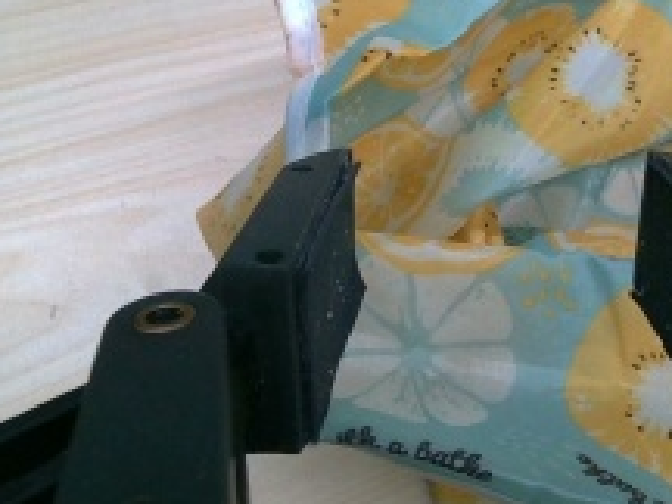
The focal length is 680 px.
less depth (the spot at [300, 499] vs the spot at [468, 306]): The spot at [468, 306].
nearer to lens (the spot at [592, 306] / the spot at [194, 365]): The spot at [194, 365].
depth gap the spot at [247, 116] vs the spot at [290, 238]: 5.6 inches.
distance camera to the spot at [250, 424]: 3.3 inches.
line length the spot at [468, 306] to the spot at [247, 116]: 4.7 inches.
